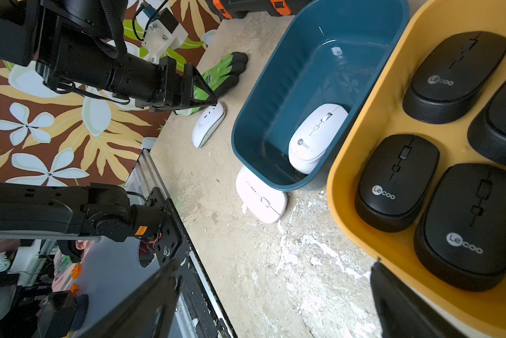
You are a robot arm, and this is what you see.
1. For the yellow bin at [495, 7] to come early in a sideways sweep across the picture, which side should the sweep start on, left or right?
Right.
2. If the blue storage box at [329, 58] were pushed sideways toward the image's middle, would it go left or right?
Left.
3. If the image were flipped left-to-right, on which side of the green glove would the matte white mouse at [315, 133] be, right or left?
Left.
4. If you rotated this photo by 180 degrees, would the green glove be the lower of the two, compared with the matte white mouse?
Yes.
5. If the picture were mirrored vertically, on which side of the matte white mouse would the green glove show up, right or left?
Left.
